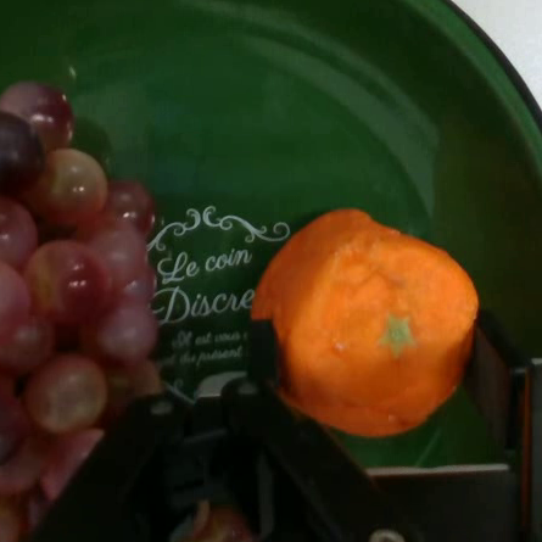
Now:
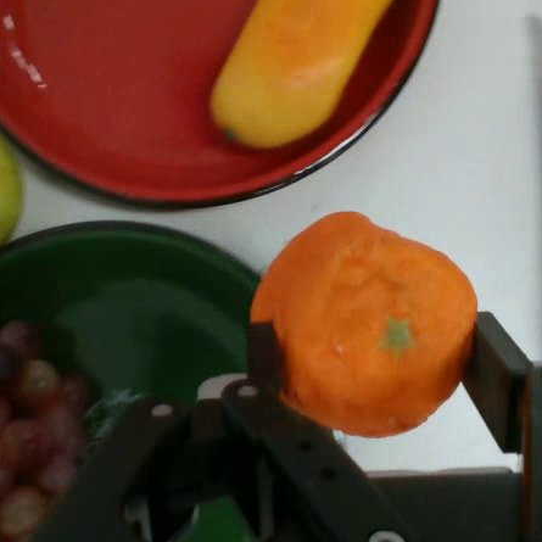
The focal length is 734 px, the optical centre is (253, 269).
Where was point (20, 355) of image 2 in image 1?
[38, 136]
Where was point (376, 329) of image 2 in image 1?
moved
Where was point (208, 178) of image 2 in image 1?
out of view
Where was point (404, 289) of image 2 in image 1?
moved
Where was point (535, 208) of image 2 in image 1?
out of view
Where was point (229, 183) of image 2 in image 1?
out of view
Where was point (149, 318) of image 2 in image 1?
[239, 86]
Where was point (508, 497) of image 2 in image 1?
on the gripper
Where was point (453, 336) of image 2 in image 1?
moved
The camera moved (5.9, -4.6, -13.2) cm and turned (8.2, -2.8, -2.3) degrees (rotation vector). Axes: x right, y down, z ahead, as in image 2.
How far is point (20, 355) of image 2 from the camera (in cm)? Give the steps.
Same point in image 1: (38, 136)
Lens distortion: small
Corrected for the turn = (38, 136) rotated by (-8.2, 2.8, 2.3) degrees = (83, 236)
Parallax in y = 236 − 355 = -119 px
Pixels from centre = 236 − 269 = -33 px
Depth = (focal length × move down − pixels from centre × move ahead) ÷ parallax = (734 × (-4.6) − (-33) × (-13.2)) ÷ (-119) = (-3376.4 − 435.6) ÷ (-119) = -3812 ÷ (-119) = 32.0 cm
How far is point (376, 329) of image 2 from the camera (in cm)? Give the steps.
Same point in image 1: it moved, so can't triangulate
Depth by eye ≈ 17.6 cm
